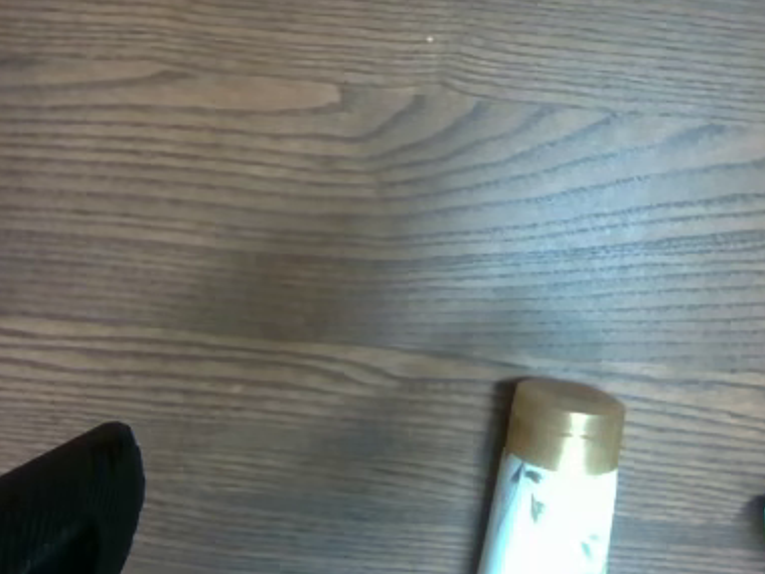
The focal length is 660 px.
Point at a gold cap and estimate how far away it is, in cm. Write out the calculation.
Position in the image: (564, 417)
Edges: (510, 417), (621, 436)
Size in the image = √((621 − 510)² + (436 − 417)²) = 113 px
Real size ≈ 4.6 cm
Distance = focal length × real size / size in the image = 660 × 4.6 / 113 = 26.9 cm
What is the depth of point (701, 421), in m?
0.308
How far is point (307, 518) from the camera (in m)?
0.298
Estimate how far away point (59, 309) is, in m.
0.300
